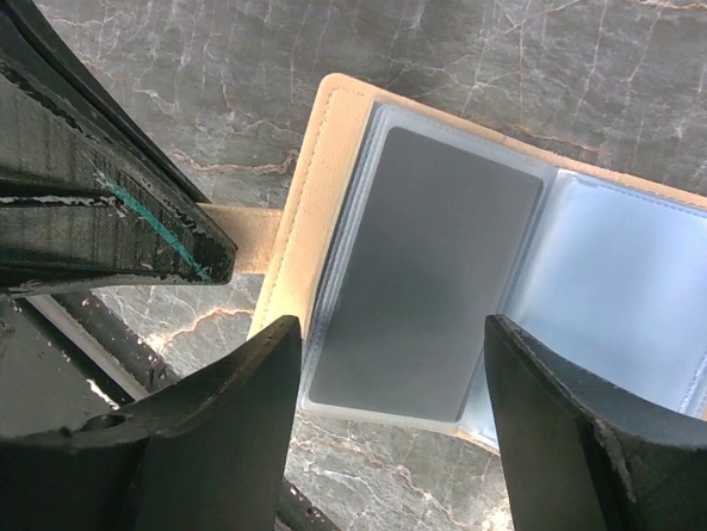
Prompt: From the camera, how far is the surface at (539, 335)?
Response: 17.2 centimeters.

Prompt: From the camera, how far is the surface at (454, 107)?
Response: 18.0 centimeters.

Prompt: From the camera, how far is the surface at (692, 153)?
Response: 15.0 centimeters.

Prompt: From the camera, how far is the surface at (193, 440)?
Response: 7.3 centimeters.

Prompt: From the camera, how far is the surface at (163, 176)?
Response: 13.2 centimeters.

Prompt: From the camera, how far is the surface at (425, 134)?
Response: 15.9 centimeters.

